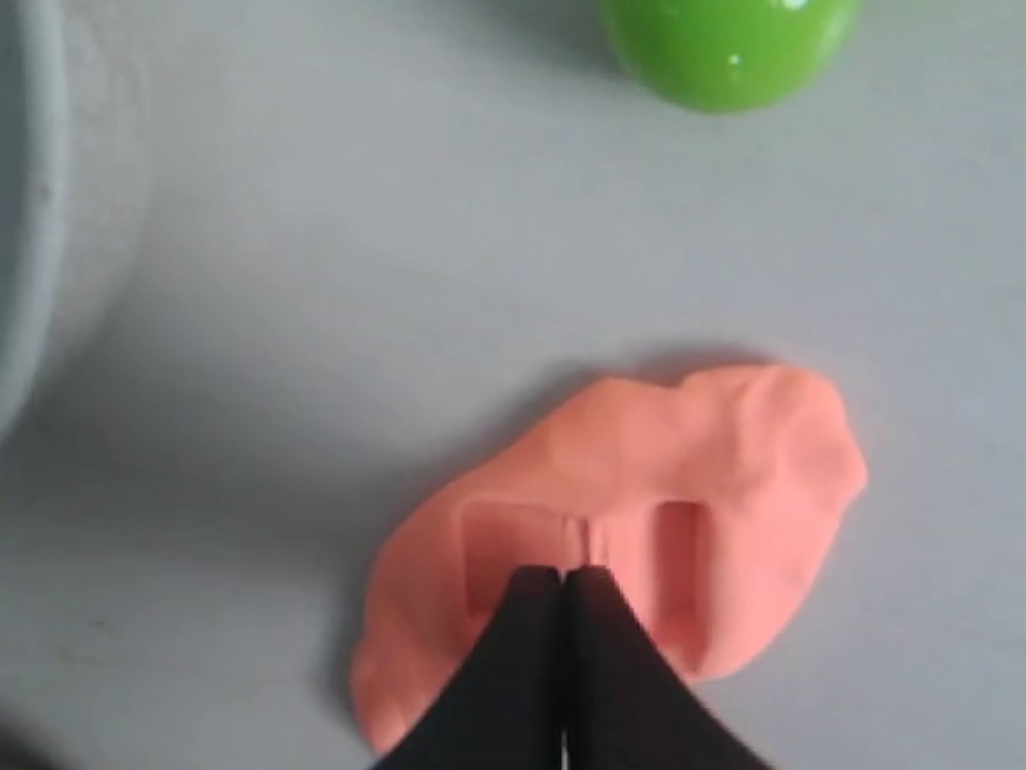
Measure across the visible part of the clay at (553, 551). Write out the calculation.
True span ≈ 7.9 cm
Edge pixels: (368, 593), (864, 482)
Apparent span = √((864 − 368)² + (593 − 482)²) = 508 px
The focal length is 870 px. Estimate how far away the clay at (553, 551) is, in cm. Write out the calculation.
Distance from the camera = focal length × true span / apparent span = 870 × 7.9 / 508 = 13.5 cm
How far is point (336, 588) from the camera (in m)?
0.146
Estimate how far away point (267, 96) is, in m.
0.132
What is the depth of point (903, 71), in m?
0.121
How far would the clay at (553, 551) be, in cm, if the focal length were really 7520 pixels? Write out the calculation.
Distance from the camera = focal length × true span / apparent span = 7520 × 7.9 / 508 = 116.9 cm
